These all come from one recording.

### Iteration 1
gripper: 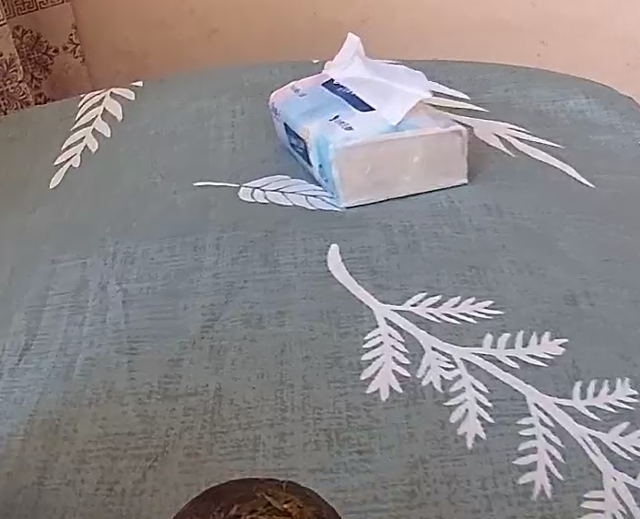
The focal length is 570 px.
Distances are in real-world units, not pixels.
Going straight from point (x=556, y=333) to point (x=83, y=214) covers 303 mm.
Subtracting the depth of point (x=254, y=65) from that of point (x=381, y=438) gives -330 mm.

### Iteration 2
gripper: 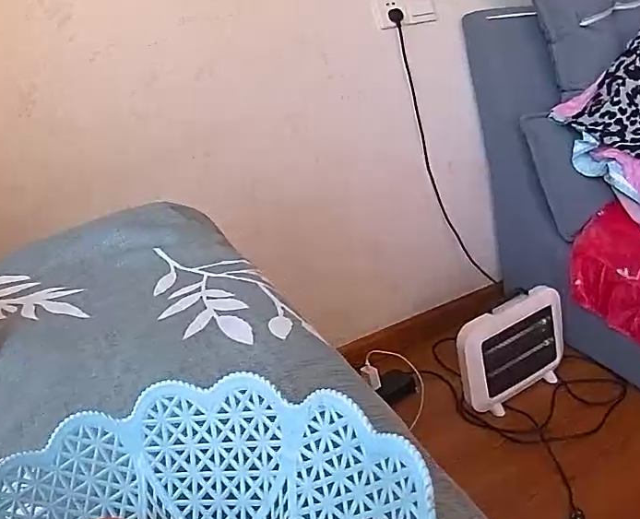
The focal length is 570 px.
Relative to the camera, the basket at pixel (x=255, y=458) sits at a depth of 211 mm.
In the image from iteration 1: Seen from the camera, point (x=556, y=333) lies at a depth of 248 mm.
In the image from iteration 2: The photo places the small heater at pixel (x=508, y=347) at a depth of 1259 mm.
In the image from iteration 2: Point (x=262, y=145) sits 1308 mm from the camera.
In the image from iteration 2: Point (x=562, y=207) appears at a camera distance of 1348 mm.
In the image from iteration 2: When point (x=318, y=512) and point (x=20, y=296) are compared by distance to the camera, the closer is point (x=318, y=512).
